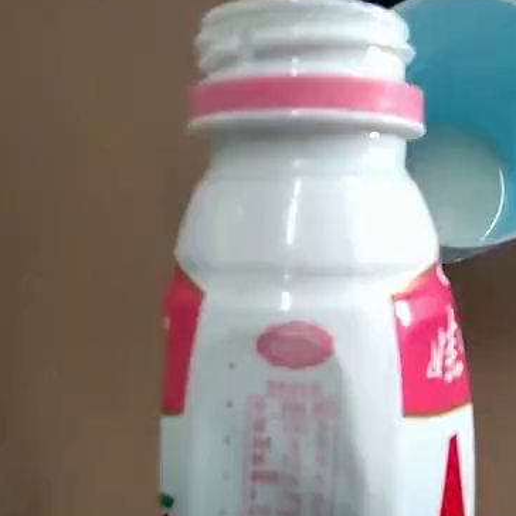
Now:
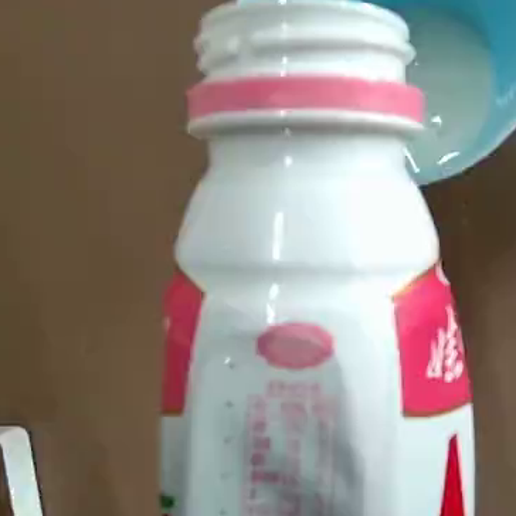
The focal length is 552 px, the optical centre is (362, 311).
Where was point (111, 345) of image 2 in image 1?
[90, 374]
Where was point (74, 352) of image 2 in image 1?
[47, 375]
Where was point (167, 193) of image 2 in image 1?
hidden
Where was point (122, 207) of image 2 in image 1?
[141, 243]
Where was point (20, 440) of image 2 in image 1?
out of view
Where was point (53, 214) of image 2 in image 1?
[68, 237]
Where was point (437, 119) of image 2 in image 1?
[455, 221]
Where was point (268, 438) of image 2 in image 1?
moved
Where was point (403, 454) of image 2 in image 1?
moved
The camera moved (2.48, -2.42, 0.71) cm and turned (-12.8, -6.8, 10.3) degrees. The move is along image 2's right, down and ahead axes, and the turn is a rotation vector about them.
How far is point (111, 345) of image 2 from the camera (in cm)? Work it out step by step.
Same point in image 1: (90, 374)
Lens distortion: small
Corrected for the turn = (90, 374) rotated by (12.8, 6.8, -10.3) degrees = (173, 290)
Shift in x = 173 − 111 = 62 px
Pixels from centre = 173 − 362 = -189 px
Depth = (focal length × move right − pixels from centre × move ahead) ÷ shift = (552 × 2.48 − (-189) × 0.71) ÷ 62 = (1368.96 − (-134.19)) ÷ 62 = 1503.15 ÷ 62 = 24.2 cm
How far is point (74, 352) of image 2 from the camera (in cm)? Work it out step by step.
Same point in image 1: (47, 375)
Lens distortion: small
Corrected for the turn = (47, 375) rotated by (12.8, 6.8, -10.3) degrees = (136, 298)
Shift in x = 136 − 74 = 62 px
Pixels from centre = 136 − 362 = -226 px
Depth = (focal length × move right − pixels from centre × move ahead) ÷ shift = (552 × 2.48 − (-226) × 0.71) ÷ 62 = (1368.96 − (-160.46)) ÷ 62 = 1529.42 ÷ 62 = 24.7 cm
